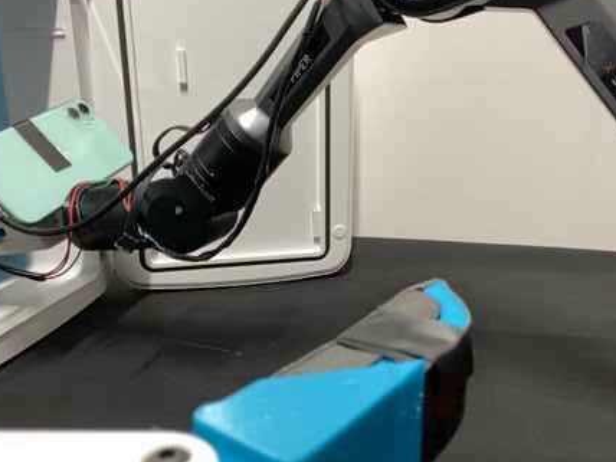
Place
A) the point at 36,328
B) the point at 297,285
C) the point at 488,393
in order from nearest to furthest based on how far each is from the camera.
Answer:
1. the point at 488,393
2. the point at 36,328
3. the point at 297,285

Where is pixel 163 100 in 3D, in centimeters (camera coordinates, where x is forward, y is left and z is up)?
(65.5, 14.3, 13.1)

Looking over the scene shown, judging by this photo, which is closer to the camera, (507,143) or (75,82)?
(75,82)

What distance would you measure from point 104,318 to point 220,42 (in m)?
0.29

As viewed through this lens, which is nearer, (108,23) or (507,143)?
(108,23)

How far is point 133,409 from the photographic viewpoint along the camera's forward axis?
1.566 ft

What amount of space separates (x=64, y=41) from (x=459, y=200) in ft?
1.60

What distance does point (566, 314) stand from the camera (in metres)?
0.62

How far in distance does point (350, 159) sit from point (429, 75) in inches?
6.64

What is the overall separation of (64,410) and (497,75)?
1.945 ft

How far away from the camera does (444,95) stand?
2.592 feet

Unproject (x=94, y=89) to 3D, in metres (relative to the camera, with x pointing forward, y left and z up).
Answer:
(0.639, 0.205, 0.136)

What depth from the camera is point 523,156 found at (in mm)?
793

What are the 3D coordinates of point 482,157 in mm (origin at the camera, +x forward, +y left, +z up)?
(802, -221, 93)

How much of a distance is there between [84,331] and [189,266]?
13.2 cm

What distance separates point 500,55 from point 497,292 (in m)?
0.29

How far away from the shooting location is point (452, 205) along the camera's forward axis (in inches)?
32.49

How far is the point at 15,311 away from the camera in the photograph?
58.8cm

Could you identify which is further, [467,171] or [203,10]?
[467,171]

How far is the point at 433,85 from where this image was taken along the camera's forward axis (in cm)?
78.9

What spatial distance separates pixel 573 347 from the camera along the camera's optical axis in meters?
0.56

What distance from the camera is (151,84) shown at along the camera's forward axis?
0.65 m

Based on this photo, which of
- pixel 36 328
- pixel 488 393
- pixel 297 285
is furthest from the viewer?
pixel 297 285
